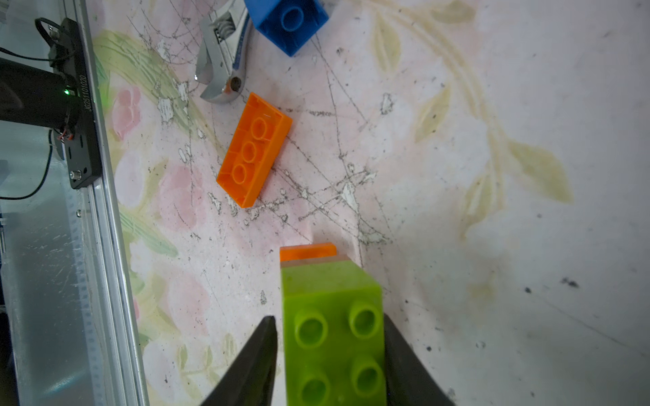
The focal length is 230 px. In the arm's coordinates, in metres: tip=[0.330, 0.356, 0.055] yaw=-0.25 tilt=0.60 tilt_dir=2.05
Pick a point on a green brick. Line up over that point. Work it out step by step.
Green brick: pixel (334, 334)
Spot straight below the gripper: (323, 328)
Gap right in the image: about 0.014 m
Gap up in the image: about 0.013 m (measured parallel to the ground, though from here the point appears below the landing spot)
Image right, in the arm's axes = (cos(yaw), sin(yaw)) = (cos(-0.25), sin(-0.25)) = (0.969, -0.247)
Image up, in the arm's axes = (-sin(yaw), cos(yaw)) = (0.247, 0.969)
Move = gap right * image right + gap up * image up = 0.014 * (0.969, -0.247) + 0.013 * (0.247, 0.969) = (0.017, 0.009) m
Goal = tip + move = (0.330, 0.356) + (0.017, 0.009) = (0.347, 0.365) m
Distance to move = sqrt(0.017^2 + 0.009^2) = 0.019 m
Lined up to begin with (within 0.02 m)? 0.019 < 0.02, so yes
